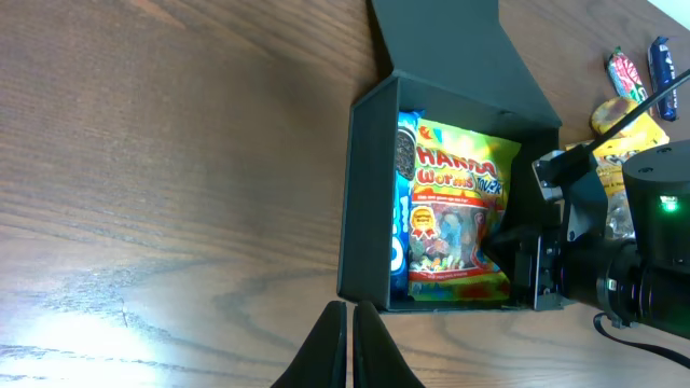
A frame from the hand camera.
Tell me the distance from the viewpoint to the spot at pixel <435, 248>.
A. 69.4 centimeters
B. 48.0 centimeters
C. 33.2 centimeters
C
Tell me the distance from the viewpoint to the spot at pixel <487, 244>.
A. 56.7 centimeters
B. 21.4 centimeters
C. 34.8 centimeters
C
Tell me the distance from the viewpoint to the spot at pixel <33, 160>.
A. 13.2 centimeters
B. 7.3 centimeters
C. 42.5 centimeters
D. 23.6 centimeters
D
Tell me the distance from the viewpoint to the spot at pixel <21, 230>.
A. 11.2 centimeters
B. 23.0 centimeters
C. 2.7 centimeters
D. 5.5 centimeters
B
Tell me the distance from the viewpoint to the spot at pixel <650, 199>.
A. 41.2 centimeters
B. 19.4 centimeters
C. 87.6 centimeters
B
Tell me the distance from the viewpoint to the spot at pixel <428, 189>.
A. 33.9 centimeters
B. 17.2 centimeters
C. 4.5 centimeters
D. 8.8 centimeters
A
